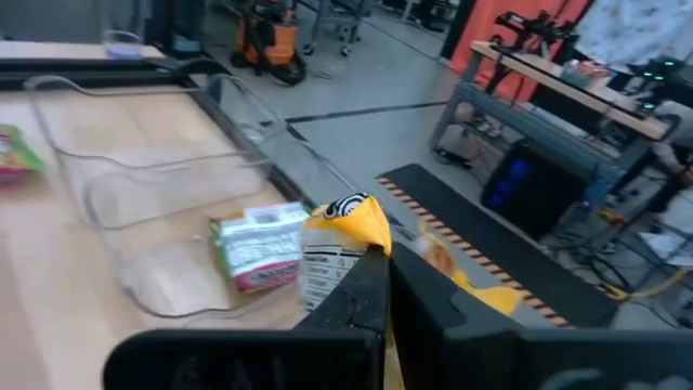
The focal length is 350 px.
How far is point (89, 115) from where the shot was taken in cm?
53.2

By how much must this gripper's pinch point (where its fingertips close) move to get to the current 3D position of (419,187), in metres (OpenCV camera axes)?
(0.459, -0.083, 2.174)

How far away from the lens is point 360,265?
87 millimetres

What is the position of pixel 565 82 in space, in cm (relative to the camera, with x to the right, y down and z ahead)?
(131.3, -69.1, 207.9)

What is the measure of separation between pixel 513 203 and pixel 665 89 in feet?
3.733

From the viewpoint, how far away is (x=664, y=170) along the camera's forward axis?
2.240m

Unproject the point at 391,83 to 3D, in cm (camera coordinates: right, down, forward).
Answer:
(47.2, -122.7, 375.8)

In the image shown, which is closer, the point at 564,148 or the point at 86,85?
the point at 86,85

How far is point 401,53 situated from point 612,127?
3224 mm

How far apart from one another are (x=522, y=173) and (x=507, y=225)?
0.348 meters

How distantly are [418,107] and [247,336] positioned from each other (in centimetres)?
361.2

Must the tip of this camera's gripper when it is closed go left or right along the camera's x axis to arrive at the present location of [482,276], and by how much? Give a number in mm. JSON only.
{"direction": "right", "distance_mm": 681}

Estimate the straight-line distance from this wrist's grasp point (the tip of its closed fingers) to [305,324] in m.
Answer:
0.054

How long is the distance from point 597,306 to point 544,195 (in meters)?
0.659

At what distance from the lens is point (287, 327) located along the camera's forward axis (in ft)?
1.192

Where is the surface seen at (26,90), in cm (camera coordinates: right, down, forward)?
(-49.0, -16.4, 52.7)

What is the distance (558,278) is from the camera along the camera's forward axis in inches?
77.33

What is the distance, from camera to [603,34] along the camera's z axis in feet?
11.740

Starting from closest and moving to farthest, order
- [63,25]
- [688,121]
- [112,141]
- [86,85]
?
1. [112,141]
2. [86,85]
3. [688,121]
4. [63,25]

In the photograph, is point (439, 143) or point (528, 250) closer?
point (528, 250)

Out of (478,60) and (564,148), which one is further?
(478,60)

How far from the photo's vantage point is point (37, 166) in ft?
1.312

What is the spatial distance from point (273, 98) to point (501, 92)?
1.929m

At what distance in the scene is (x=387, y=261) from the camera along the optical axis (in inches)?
3.55

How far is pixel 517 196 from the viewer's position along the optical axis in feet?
7.213

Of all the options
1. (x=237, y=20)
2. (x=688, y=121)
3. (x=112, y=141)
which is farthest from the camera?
(x=237, y=20)

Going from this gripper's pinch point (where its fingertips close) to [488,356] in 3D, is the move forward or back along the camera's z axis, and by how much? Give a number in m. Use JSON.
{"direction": "back", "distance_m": 0.067}
